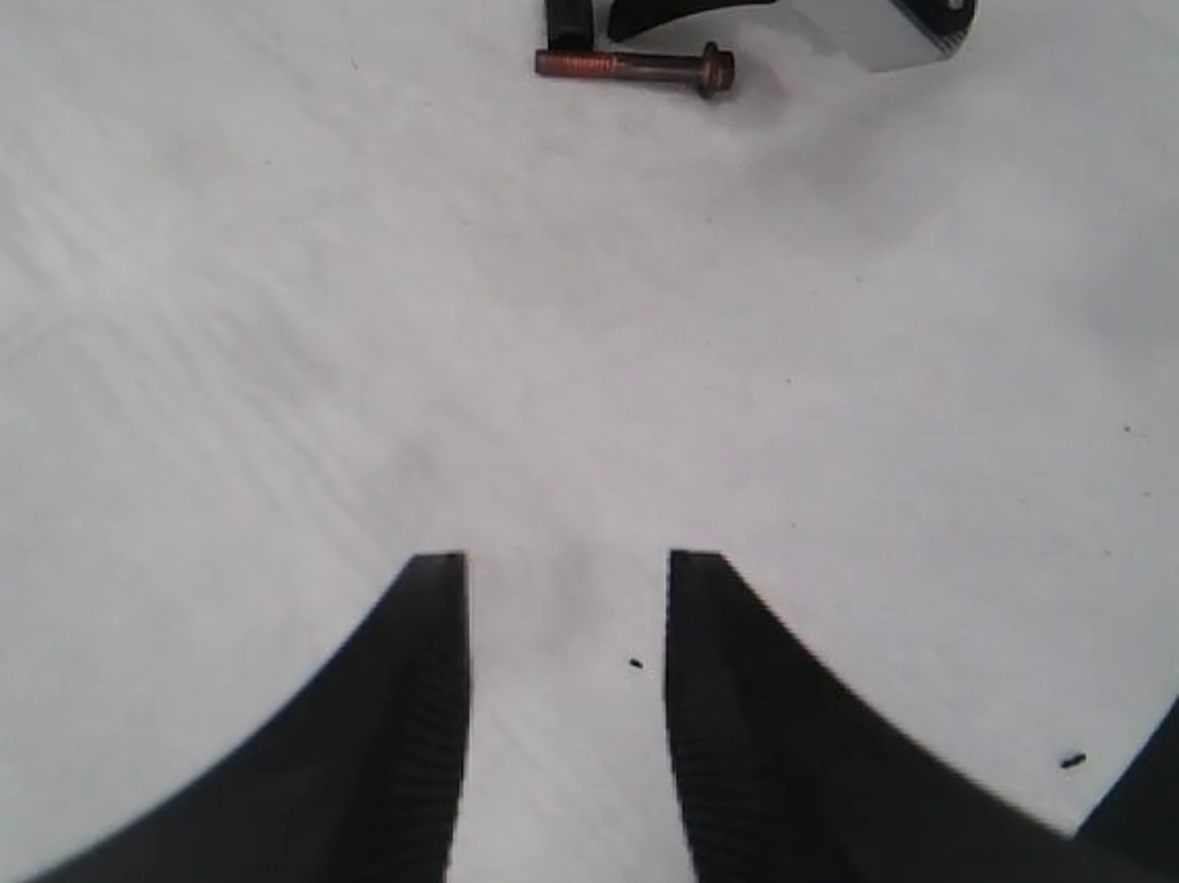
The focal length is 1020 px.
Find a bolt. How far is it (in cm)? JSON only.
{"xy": [631, 65], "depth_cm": 37.0}
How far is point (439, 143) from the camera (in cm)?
35.2
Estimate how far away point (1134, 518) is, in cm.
33.6
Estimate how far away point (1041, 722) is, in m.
0.301
